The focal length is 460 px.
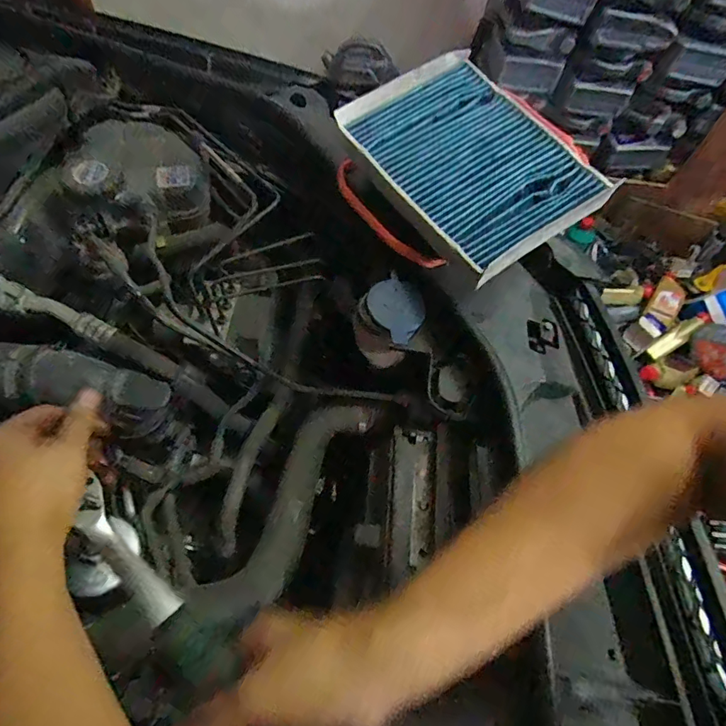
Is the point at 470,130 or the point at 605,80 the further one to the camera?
the point at 605,80

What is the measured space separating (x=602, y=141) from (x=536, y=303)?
1331mm

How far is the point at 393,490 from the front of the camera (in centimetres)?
51.5

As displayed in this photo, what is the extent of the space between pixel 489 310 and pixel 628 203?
4.829 ft

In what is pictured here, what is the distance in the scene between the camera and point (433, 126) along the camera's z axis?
0.54m

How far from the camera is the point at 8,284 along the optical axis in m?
0.51

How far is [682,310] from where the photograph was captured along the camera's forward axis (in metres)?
1.63

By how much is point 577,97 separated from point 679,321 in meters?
0.81

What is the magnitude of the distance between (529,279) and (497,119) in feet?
0.64

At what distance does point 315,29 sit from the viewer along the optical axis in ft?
5.87

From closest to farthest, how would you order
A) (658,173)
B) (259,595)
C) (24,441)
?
(24,441) → (259,595) → (658,173)

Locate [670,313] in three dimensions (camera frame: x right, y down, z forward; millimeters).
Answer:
(1050, -169, 1612)

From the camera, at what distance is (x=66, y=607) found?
262 mm

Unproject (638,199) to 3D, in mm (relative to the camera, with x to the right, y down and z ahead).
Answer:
(985, -583, 1679)

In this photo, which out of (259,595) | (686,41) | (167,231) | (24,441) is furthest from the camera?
(686,41)

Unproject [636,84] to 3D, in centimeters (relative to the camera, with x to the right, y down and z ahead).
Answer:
(82.3, -83.9, 141.0)

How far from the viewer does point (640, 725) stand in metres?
0.41

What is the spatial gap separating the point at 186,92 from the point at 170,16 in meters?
1.67

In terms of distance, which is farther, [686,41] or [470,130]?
[686,41]

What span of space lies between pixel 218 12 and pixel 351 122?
1.78m

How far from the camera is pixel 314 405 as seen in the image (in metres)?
0.59

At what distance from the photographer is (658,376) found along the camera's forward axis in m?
1.53

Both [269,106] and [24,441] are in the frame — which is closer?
[24,441]
